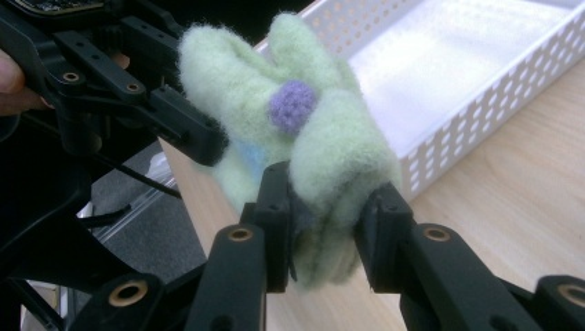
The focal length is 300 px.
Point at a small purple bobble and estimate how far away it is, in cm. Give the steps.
Pixel: (293, 104)
Edge pixels: (277, 126), (304, 84)
Apparent span = sqrt((304 - 277)^2 + (126 - 84)^2) = 50 px
Physical span ≈ 1.5 cm
Distance = focal length * physical span / apparent span = 300 * 1.5 / 50 = 9.0 cm
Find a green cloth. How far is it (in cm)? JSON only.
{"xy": [283, 138], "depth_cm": 9.3}
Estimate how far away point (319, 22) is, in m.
0.33
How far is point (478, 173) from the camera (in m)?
0.24
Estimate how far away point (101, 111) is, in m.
0.13
